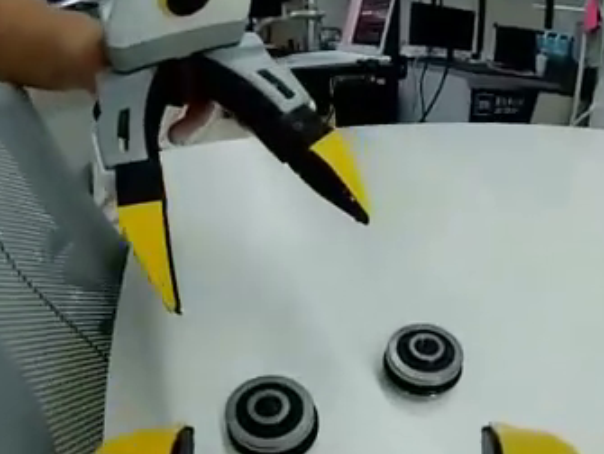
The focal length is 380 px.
The range from the camera to the spot at pixel 460,442 is 0.149m.
In camera coordinates, the spot at pixel 381,11 has a depth of 0.702m.
A straight line from the spot at pixel 460,442 to the spot at pixel 460,83 would be 2.127m long.
The scene depth at the spot at pixel 345,424 is 0.166m.
Between the spot at pixel 123,449 and the spot at pixel 154,386, the distance is 0.117m.
The camera is separated from the spot at pixel 471,388 by 0.177m.
The distance between the lens and the spot at pixel 460,83 is 1.897m.
The camera sees the spot at pixel 154,386 at a depth of 0.190m.
